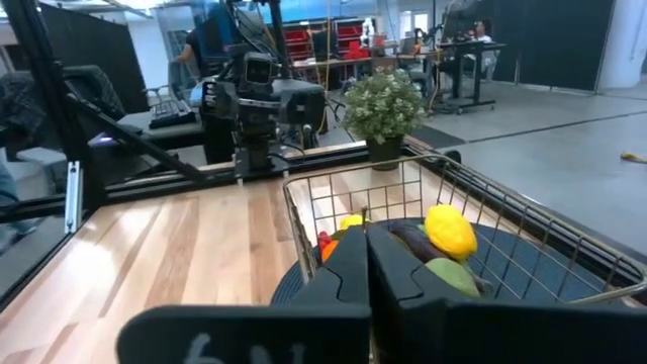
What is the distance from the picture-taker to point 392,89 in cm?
65.9

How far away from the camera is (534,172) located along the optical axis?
275.8 centimetres

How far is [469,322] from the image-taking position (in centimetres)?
3.9

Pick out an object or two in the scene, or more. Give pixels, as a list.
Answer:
- basket [289,185]

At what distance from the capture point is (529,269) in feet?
1.32

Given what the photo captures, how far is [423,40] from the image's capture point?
4.71 meters

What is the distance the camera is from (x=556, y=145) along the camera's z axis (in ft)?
10.75

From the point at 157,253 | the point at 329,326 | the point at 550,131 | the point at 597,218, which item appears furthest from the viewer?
the point at 550,131

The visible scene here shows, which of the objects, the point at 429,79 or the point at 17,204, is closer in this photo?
the point at 17,204

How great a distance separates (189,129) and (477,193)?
0.94m

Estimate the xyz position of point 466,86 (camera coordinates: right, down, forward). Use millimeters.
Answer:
(2184, -1569, 5162)

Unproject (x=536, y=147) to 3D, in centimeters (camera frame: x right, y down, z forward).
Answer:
(211.1, -38.9, 330.0)

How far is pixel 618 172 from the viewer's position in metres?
2.60

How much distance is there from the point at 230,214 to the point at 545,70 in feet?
19.25

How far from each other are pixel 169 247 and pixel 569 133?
166.79 inches

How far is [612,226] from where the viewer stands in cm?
192.4

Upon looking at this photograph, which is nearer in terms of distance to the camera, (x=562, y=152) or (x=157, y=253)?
(x=157, y=253)

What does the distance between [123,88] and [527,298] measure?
3.89 m
